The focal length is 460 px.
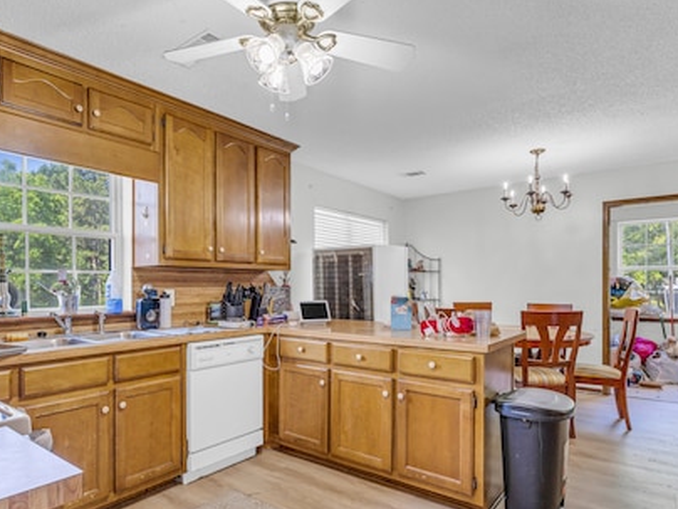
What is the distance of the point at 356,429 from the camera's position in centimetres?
277

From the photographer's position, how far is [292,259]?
4.36 m

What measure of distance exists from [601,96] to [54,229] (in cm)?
363

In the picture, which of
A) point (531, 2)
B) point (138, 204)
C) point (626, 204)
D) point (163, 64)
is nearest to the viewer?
point (531, 2)

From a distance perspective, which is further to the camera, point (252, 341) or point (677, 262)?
point (677, 262)

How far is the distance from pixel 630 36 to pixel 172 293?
3051mm

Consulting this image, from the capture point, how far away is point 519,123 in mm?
3795

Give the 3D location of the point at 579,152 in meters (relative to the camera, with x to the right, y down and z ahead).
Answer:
(2.25, -0.95, 4.71)

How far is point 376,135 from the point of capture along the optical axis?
3.97m

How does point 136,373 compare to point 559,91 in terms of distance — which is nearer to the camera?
point 136,373

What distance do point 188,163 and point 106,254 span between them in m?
0.83

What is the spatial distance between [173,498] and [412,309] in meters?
1.93

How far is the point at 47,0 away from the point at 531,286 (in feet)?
18.2

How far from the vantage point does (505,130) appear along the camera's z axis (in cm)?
395

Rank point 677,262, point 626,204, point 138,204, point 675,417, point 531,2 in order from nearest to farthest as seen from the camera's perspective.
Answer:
point 531,2, point 138,204, point 675,417, point 626,204, point 677,262

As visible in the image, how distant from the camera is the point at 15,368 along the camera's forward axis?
6.25 feet

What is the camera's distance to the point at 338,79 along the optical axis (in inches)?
114

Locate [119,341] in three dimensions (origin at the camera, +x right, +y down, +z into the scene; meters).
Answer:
(-1.16, 0.46, 2.32)

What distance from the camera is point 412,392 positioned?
257 centimetres

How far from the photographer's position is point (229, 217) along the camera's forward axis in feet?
11.2

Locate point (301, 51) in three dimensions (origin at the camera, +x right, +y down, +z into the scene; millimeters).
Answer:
(-158, -791, 1868)

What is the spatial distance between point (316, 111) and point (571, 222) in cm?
374

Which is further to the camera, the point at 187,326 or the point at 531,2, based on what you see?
the point at 187,326
